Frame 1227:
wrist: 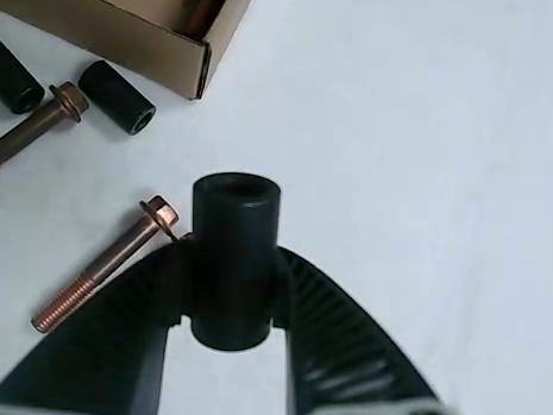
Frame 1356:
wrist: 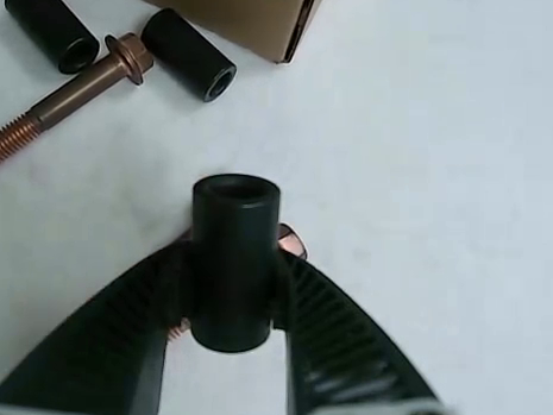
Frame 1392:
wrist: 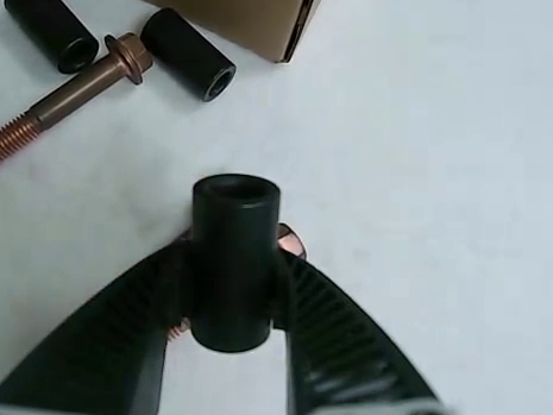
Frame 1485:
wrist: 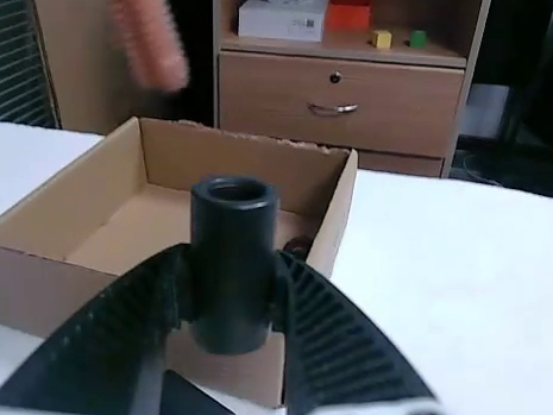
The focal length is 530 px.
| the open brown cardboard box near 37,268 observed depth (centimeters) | 23.9 |
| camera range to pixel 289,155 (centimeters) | 37.0 |
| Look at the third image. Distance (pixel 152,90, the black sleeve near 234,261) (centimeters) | 9.7 |
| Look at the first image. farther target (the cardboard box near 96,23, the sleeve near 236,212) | cardboard box |
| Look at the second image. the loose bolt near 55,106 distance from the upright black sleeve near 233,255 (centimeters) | 9.9 |
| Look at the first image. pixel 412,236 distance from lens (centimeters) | 26.6 |
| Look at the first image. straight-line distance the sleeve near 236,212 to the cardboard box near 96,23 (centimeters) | 15.0 |
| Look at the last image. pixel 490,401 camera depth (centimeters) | 24.1 |
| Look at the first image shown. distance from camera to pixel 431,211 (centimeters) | 27.1 |
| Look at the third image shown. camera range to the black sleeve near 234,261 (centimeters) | 12.6 |
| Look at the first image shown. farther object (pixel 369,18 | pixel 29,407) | pixel 369,18 |
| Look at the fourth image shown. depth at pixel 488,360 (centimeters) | 25.9 |
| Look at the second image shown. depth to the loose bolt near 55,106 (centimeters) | 18.0 |
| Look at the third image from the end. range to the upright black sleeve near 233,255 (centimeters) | 12.2 |
